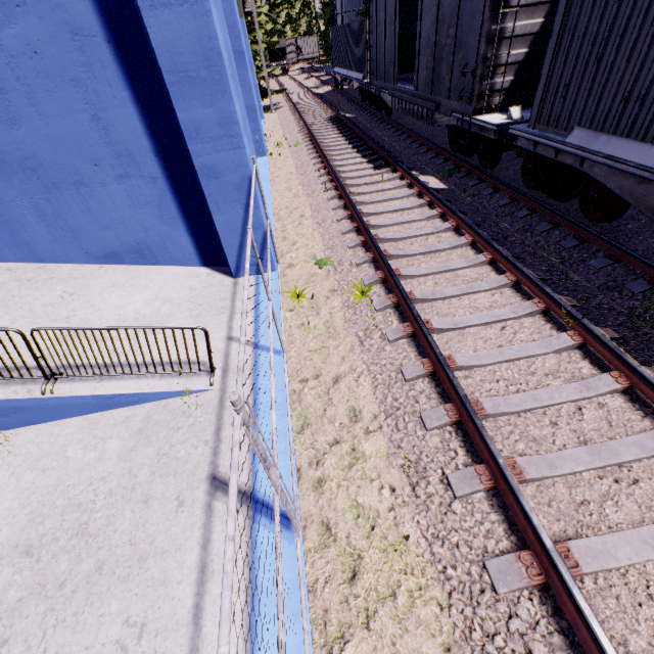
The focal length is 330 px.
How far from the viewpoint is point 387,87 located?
14.7 m

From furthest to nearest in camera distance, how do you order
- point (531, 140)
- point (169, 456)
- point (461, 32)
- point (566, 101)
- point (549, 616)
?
point (461, 32), point (531, 140), point (566, 101), point (169, 456), point (549, 616)

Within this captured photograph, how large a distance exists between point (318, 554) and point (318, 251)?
5.92 meters

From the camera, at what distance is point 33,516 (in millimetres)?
3645

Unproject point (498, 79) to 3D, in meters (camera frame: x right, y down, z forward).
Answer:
(4.46, -6.45, 8.52)

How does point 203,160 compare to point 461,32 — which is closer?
point 203,160

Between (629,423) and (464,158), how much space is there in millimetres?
10024

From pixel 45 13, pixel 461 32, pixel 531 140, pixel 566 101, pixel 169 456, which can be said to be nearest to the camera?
pixel 169 456

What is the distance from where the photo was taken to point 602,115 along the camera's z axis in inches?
228

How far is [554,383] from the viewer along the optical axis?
4.12 meters

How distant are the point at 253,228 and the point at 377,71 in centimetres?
1446

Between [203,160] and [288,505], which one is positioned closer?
[288,505]

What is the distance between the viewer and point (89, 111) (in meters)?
5.24

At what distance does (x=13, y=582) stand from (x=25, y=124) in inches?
249

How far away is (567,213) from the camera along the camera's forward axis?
7363mm

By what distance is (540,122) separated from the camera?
7.20 meters

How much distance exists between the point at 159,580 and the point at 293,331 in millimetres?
3546

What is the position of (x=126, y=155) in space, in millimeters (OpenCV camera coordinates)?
(-3497, -2981, 5695)

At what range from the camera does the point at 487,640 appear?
254 centimetres

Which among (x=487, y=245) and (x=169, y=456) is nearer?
(x=169, y=456)

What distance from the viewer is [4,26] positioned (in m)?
4.51

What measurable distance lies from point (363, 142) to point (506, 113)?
6.23m

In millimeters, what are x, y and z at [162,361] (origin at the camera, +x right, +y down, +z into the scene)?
(-2284, 477, 4555)
